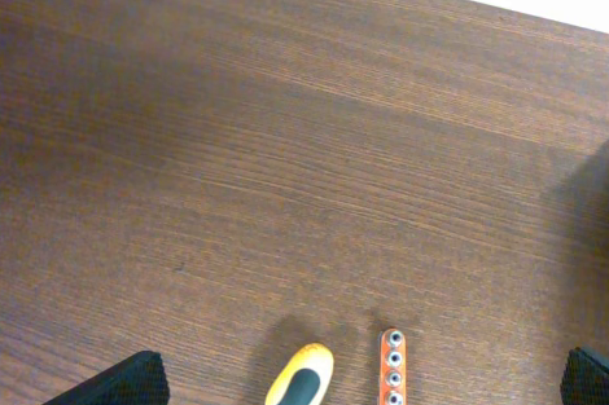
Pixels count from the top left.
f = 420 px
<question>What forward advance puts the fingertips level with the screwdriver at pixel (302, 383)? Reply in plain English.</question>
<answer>The screwdriver at pixel (302, 383): 110 mm.</answer>
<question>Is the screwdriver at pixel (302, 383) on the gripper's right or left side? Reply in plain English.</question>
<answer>The answer is left.</answer>
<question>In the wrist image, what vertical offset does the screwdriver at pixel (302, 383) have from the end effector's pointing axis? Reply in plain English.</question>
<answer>Estimate: 122 mm down.</answer>
